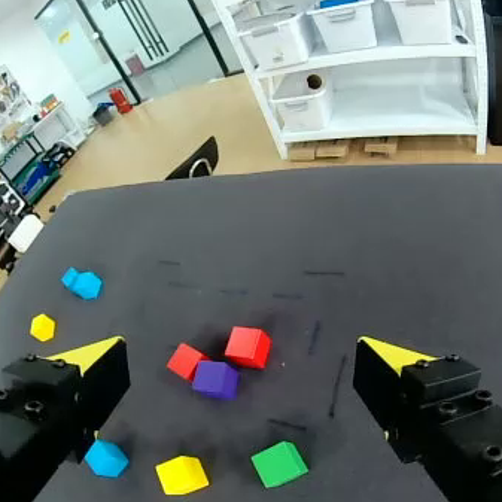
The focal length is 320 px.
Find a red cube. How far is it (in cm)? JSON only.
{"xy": [248, 347], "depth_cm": 27.1}
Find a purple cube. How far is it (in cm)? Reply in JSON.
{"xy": [215, 380], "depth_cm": 25.8}
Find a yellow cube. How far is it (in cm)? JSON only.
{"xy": [180, 474], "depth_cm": 20.2}
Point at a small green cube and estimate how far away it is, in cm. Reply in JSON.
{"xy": [280, 465], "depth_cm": 18.7}
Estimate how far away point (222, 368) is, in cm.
26.4
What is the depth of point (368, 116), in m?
1.530
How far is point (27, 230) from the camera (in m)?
2.148
